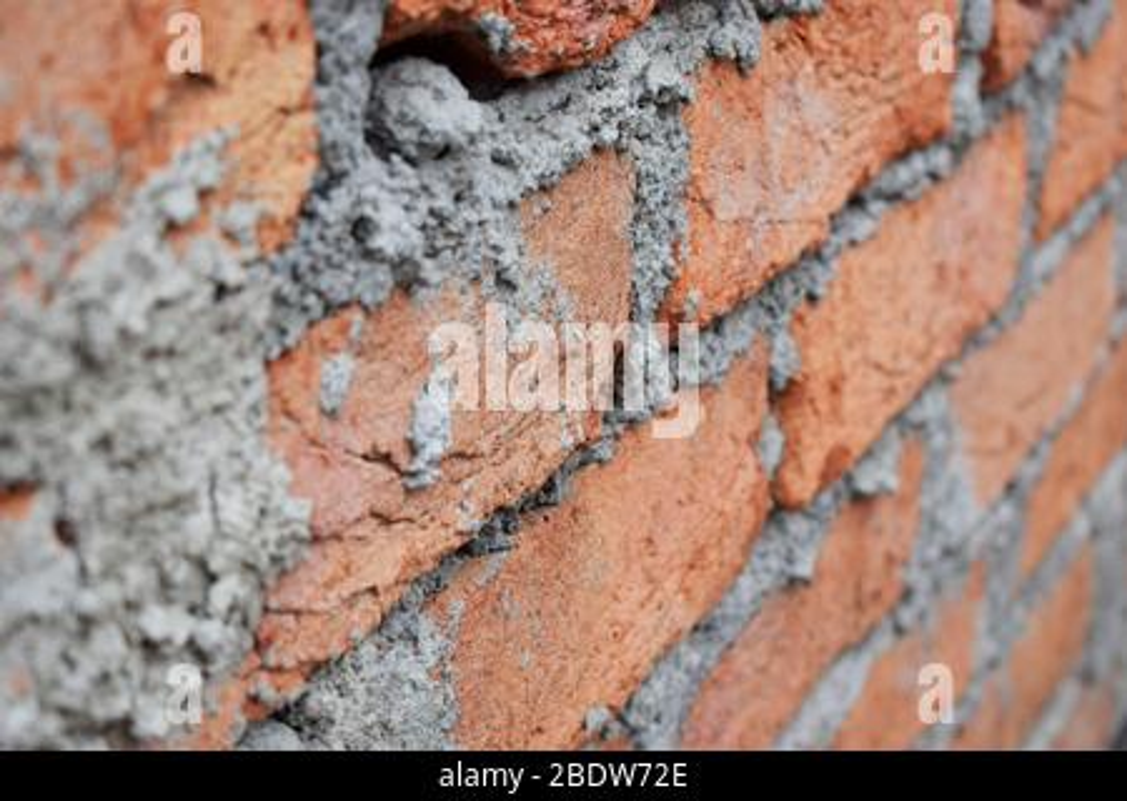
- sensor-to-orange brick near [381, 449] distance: 539 millimeters
